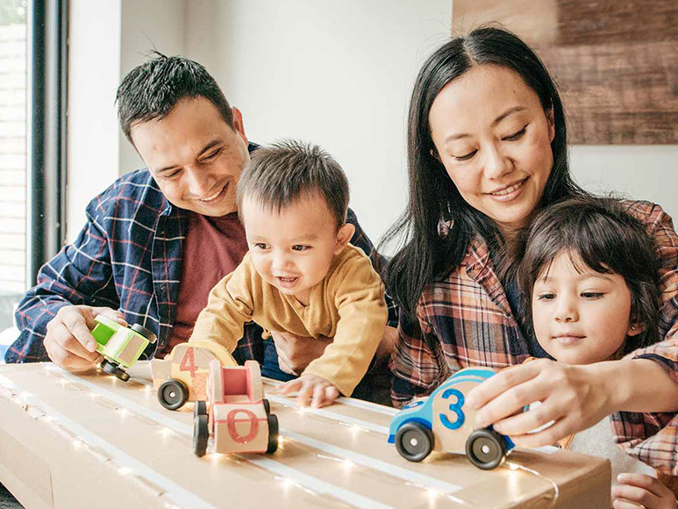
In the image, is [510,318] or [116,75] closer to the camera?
[510,318]

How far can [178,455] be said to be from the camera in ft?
2.58

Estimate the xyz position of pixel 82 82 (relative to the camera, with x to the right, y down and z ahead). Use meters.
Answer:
(-0.95, -0.64, 2.86)

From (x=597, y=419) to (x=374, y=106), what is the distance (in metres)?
1.94

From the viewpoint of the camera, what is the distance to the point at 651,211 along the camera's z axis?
1.11m

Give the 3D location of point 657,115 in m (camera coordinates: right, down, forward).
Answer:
(0.86, -0.38, 1.99)

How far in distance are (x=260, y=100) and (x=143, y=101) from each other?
1483mm

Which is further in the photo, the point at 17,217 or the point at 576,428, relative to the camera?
the point at 17,217

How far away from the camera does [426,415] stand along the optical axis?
745 millimetres

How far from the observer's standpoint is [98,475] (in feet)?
2.55

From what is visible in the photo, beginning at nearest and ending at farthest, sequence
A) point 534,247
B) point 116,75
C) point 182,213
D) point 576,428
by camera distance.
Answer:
point 576,428 → point 534,247 → point 182,213 → point 116,75

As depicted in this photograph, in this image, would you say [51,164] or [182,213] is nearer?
[182,213]

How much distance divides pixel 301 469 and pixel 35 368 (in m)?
0.68

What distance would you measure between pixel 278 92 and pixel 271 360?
59.2 inches

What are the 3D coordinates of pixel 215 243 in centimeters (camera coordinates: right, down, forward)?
(-27, -2, 167)

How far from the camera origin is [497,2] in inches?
88.2

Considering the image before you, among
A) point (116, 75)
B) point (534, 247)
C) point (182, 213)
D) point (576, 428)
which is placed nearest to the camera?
point (576, 428)

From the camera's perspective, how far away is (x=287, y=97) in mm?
2833

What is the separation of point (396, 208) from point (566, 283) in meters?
1.54

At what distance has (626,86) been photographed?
2.03 meters

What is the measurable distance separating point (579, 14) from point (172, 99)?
1251 millimetres

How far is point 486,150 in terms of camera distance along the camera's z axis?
43.1 inches

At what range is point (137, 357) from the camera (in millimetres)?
1124
